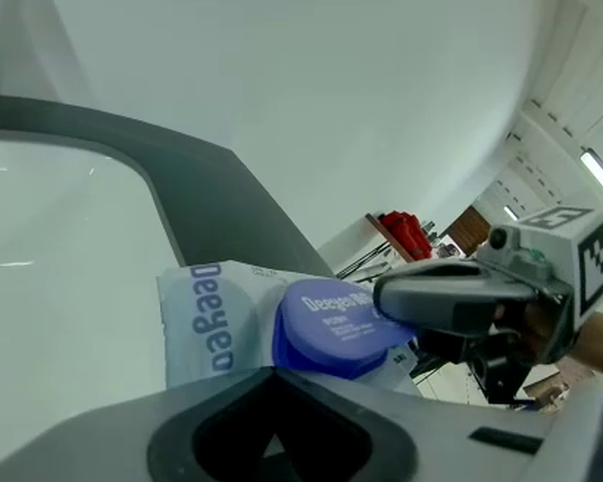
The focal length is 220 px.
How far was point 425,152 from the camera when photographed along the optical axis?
39.69 inches

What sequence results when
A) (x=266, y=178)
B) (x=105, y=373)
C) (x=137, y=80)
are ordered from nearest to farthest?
(x=105, y=373)
(x=137, y=80)
(x=266, y=178)

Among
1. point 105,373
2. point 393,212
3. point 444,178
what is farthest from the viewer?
point 444,178

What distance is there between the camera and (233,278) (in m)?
0.112

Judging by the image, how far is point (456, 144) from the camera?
122.5 cm

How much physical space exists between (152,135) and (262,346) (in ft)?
0.938

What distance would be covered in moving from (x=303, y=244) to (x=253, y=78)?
0.280 metres

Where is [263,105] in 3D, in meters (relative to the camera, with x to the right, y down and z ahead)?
(-0.060, -0.243, 0.362)

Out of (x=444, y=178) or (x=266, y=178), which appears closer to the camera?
(x=266, y=178)

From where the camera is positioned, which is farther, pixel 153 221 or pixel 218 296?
pixel 153 221

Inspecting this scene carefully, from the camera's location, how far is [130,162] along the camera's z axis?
17.7cm

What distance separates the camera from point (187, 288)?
9.6cm

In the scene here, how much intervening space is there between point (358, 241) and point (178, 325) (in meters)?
1.352

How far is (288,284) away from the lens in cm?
14.6

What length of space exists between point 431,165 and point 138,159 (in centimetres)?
140.3

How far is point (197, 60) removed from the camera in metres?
0.240

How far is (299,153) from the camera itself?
20.29 inches

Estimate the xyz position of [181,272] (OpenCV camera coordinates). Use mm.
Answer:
(-63, 16, 105)

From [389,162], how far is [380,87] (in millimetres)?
384

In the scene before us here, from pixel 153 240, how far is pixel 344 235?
1.087 metres

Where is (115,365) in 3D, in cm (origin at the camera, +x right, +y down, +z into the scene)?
(-9.1, 6.1, 7.7)

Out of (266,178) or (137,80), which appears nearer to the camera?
(137,80)

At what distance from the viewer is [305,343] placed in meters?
0.119
